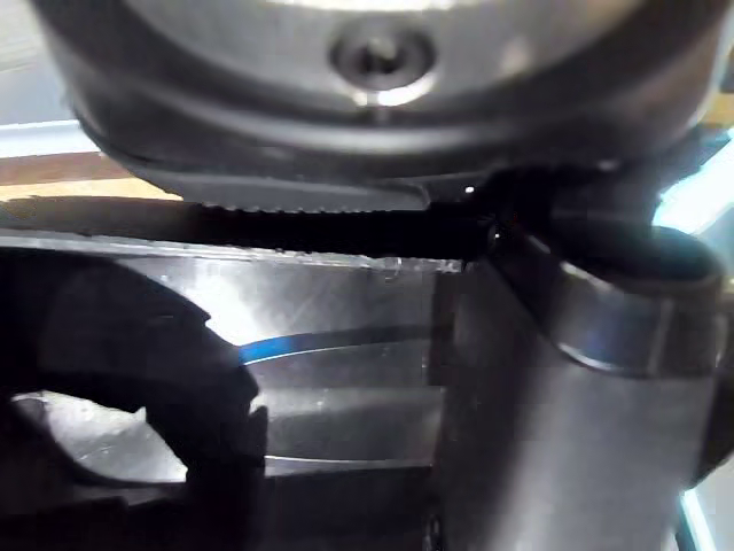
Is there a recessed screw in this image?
Yes.

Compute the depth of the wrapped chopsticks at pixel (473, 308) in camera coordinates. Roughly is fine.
Wrapped chopsticks not visible.

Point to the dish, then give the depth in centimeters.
Not in frame.

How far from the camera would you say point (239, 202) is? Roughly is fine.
About 5 centimetres.

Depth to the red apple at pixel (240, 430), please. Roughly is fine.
No red apple in this image.

